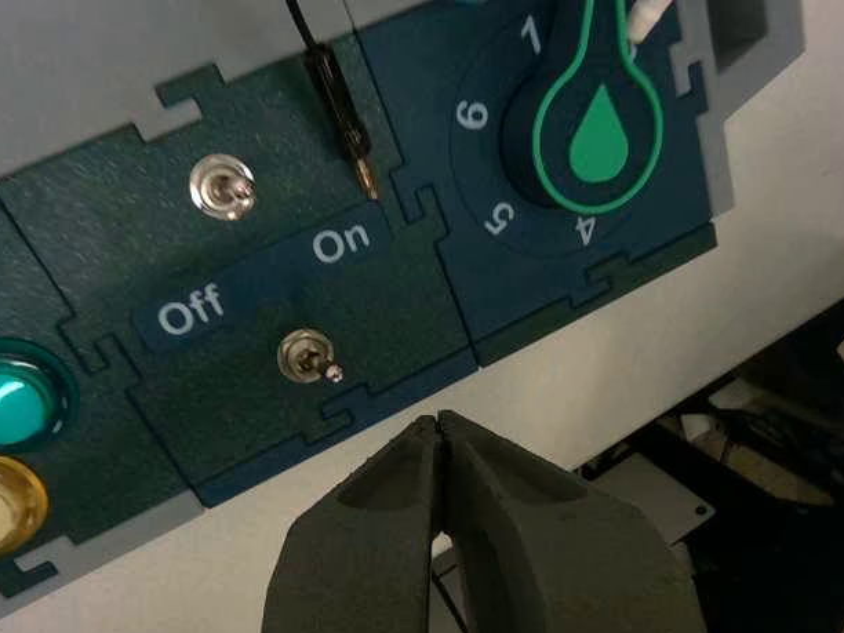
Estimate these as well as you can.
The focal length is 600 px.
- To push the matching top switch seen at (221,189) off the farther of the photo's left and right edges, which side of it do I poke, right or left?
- left
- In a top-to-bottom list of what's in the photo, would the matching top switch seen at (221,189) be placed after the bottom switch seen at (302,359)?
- no
